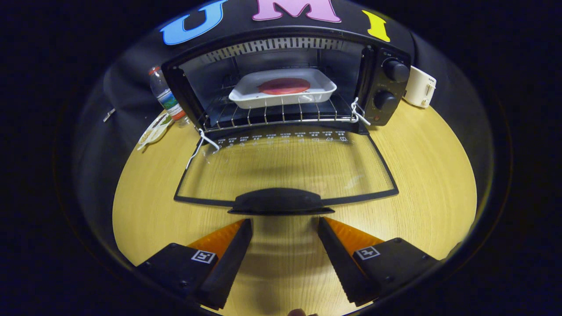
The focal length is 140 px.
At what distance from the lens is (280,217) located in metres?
0.169

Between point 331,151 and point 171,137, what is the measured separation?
38.4cm

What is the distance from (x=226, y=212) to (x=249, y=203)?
0.129ft

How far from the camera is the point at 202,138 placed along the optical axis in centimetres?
23.2

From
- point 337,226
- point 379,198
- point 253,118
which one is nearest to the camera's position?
point 337,226

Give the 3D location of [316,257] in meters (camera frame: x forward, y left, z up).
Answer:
(0.136, -0.038, -0.131)

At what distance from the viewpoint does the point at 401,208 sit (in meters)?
0.151

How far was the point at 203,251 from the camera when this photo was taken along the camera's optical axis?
6.9cm

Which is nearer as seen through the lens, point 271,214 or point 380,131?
point 271,214

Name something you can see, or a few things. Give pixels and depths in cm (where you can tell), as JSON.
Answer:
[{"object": "white plate", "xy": [153, 130]}, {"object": "door handle", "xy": [277, 201], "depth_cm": 17.6}, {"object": "small white appliance", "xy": [420, 87]}, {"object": "water bottle", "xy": [166, 97]}, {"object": "white tray", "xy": [246, 97]}, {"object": "table", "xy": [421, 175]}]

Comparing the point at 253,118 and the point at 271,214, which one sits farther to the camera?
the point at 253,118

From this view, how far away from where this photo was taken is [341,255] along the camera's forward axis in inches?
3.01

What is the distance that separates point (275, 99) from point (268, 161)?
0.103m

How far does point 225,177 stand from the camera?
20.5cm

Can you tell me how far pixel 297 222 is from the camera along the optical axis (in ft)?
0.541

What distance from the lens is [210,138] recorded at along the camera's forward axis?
0.241m

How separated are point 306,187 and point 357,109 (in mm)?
162

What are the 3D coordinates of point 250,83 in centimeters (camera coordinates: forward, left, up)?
(22.5, 6.4, 17.3)
